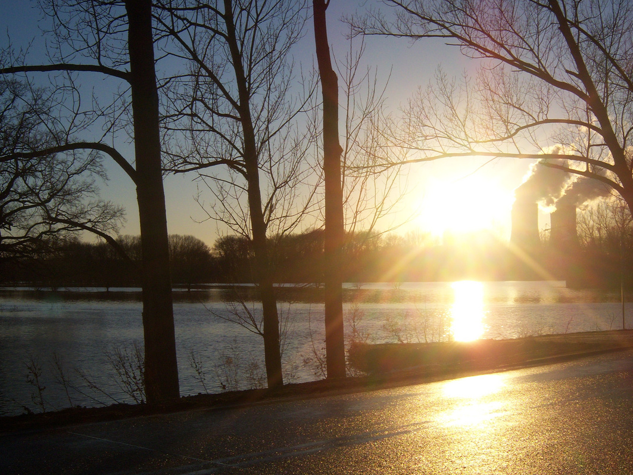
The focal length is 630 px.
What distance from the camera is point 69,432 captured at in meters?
5.13

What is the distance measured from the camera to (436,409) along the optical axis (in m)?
5.87

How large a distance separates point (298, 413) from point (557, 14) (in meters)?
15.2

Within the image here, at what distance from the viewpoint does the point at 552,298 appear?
56770 millimetres

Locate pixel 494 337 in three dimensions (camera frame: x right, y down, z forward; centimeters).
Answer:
(691, 388, 2426)

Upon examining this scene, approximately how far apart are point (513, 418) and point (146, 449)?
10.1 feet

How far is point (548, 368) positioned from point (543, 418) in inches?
145

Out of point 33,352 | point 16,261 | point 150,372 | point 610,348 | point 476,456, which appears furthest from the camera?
point 16,261

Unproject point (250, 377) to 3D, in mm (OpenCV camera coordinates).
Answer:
(-1546, 3288, 14892)

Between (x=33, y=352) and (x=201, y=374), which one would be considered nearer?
(x=201, y=374)

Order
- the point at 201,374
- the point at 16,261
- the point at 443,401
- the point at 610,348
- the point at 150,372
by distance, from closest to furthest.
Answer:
the point at 443,401
the point at 150,372
the point at 610,348
the point at 201,374
the point at 16,261

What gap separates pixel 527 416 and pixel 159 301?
18.5ft

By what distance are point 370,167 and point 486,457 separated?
7995 millimetres

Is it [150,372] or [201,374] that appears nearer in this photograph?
[150,372]

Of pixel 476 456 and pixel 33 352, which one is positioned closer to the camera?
pixel 476 456

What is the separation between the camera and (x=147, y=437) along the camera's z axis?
4922 mm

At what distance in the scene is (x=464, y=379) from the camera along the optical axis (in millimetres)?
7868

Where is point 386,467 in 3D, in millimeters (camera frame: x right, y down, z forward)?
(448, 1477, 4033)

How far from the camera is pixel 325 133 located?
437 inches

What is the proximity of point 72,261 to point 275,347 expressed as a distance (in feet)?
105

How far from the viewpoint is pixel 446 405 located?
19.9ft

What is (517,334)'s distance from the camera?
25.7m

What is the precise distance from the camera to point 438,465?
4086 millimetres
